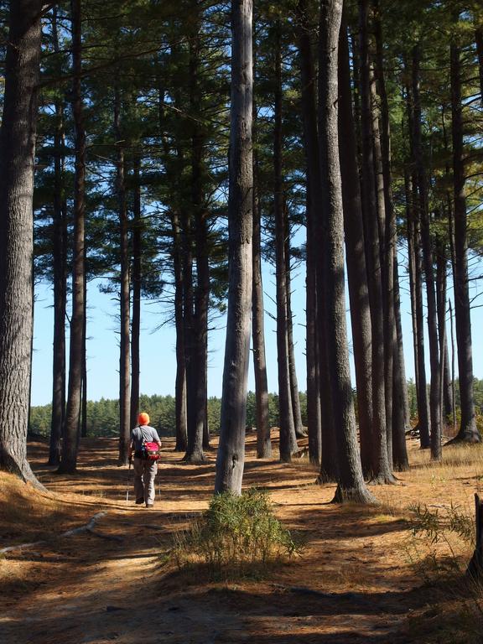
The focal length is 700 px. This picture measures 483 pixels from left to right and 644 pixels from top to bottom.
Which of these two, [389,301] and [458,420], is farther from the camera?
[458,420]

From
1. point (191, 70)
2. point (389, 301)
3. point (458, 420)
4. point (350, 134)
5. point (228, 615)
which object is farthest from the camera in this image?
point (458, 420)

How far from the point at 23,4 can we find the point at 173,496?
1016cm

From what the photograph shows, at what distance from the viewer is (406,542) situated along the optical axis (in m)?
8.04

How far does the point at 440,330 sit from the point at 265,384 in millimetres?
9635

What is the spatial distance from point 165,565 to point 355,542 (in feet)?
8.16

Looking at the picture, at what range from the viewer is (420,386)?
22594mm

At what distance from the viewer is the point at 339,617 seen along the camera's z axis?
17.9 ft

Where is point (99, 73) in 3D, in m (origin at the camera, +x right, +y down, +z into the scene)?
(-3.38, -5.91, 16.73)

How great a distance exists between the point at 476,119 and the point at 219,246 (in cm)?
996

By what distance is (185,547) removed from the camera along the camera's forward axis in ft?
24.5

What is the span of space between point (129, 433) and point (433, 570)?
58.8ft

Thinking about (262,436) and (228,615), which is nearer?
(228,615)

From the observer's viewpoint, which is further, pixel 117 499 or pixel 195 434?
pixel 195 434

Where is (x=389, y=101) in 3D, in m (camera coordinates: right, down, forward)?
(4.79, -7.12, 22.75)

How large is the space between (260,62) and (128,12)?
655 centimetres

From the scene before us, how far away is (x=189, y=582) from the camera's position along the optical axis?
646cm

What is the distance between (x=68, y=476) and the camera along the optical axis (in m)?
19.0

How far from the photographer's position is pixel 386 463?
45.7 feet

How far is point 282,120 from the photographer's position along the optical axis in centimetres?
2352

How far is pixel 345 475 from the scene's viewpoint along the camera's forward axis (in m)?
11.6

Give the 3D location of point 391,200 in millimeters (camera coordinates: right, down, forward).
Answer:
(4079, -3302, 19172)

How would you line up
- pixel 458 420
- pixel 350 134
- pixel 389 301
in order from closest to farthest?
pixel 350 134 < pixel 389 301 < pixel 458 420
